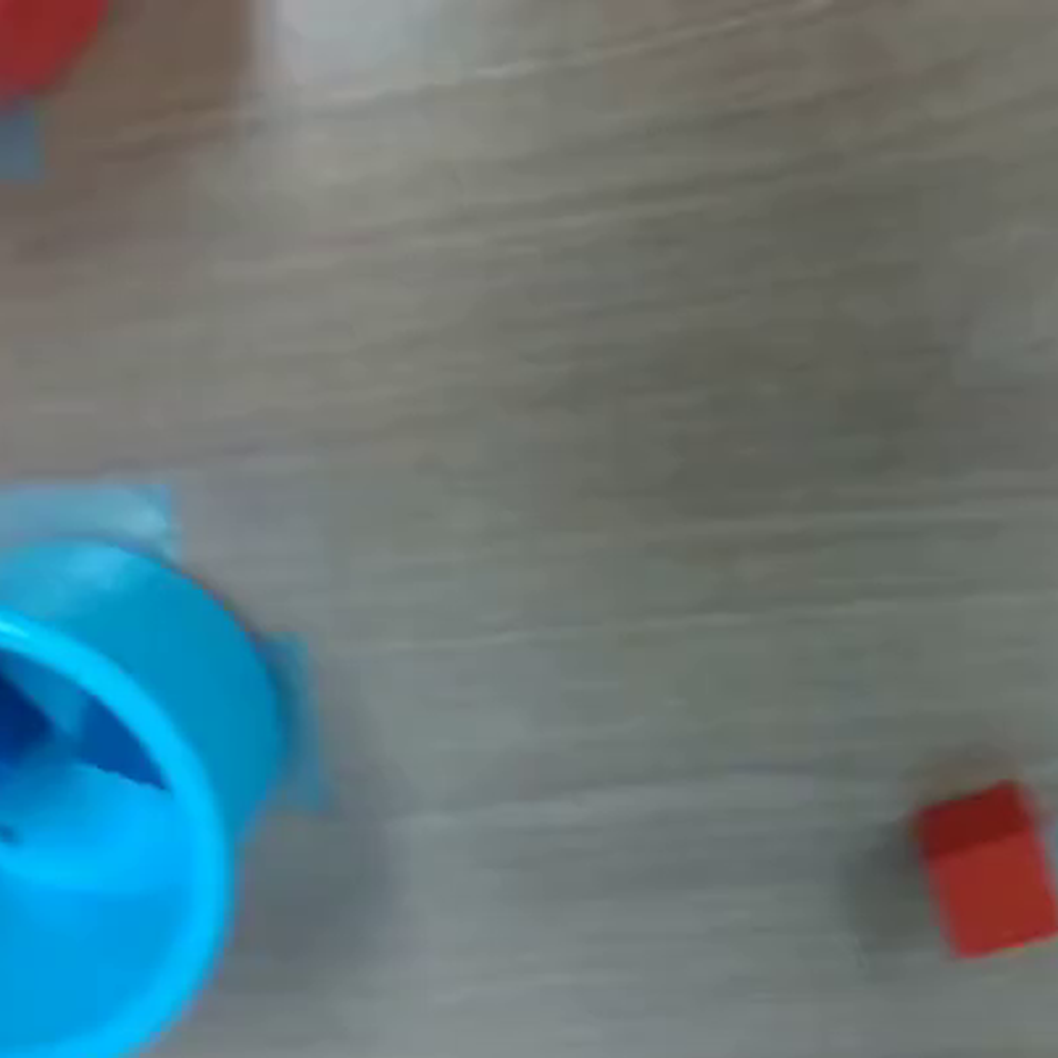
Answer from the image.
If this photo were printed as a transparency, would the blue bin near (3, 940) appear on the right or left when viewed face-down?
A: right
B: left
A
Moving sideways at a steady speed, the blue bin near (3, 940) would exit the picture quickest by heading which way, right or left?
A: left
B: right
A
